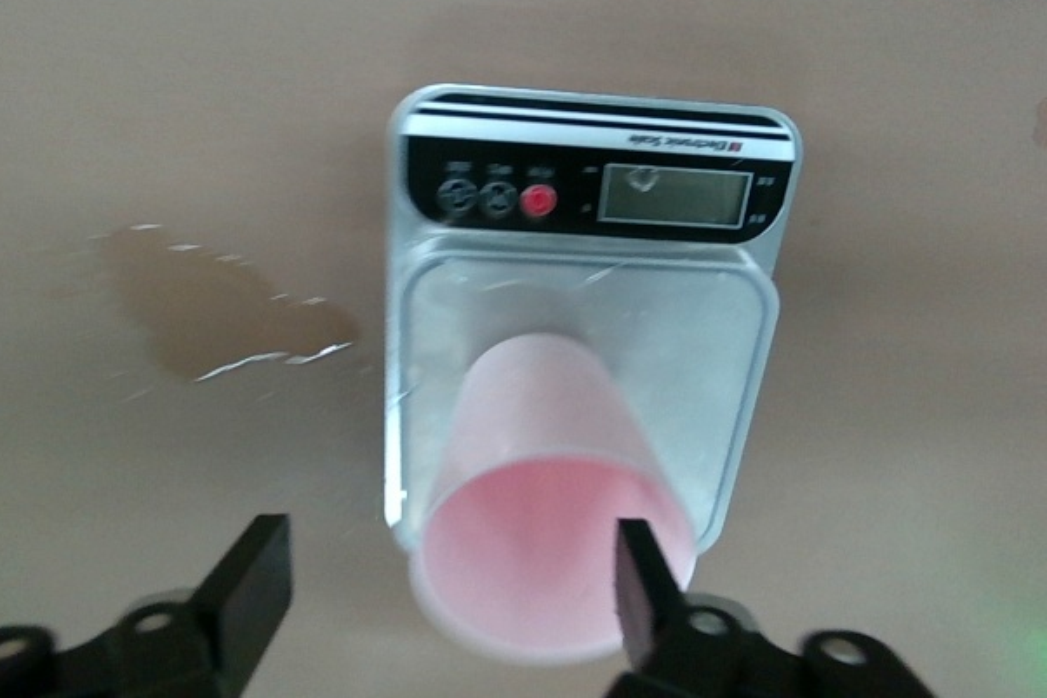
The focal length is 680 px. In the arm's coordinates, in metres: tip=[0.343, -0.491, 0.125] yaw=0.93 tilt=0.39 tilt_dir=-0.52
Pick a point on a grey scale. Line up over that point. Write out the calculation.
Grey scale: pixel (458, 315)
Where the gripper would land: (453, 466)
Error right in the picture ≈ 0.002 m
Error up in the picture ≈ 0.004 m
Picture right, in the arm's axes = (cos(yaw), sin(yaw)) = (cos(0.93), sin(0.93)) = (0.598, 0.802)
Picture up, in the arm's axes = (-sin(yaw), cos(yaw)) = (-0.802, 0.598)
Move = error right × picture right + error up × picture up = 0.002 × (0.598, 0.802) + 0.004 × (-0.802, 0.598) = (-0.002, 0.004) m
Target = tip + move = (0.343, -0.491) + (-0.002, 0.004) = (0.341, -0.487) m
Length of the move = √((-0.002)² + 0.004²) = 0.004 m
Lined up before the move (within 0.02 m)? 0.004 < 0.02, so yes
